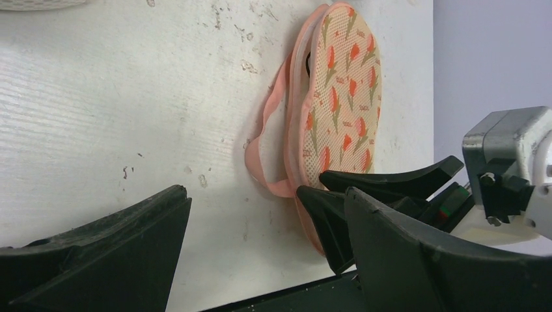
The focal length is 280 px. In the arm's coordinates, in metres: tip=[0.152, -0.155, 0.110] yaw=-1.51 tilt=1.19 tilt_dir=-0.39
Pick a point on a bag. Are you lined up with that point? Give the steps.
Bag: at (328, 76)
Where the gripper would land if lowered straight down: (171, 189)
Gap right in the picture ≈ 0.150 m
Gap up in the picture ≈ 0.124 m
Picture right, in the arm's axes = (cos(yaw), sin(yaw)) = (cos(-1.51), sin(-1.51)) = (0.061, -0.998)
Picture up, in the arm's axes = (-sin(yaw), cos(yaw)) = (0.998, 0.061)
Move = gap right × picture right + gap up × picture up = 0.150 × (0.061, -0.998) + 0.124 × (0.998, 0.061) = (0.133, -0.142) m
Target = tip + move = (0.152, -0.155) + (0.133, -0.142) = (0.285, -0.297) m
Distance to move = √(0.133² + (-0.142)²) = 0.195 m
Lined up (within 0.02 m)? 0.195 ≥ 0.02, so no
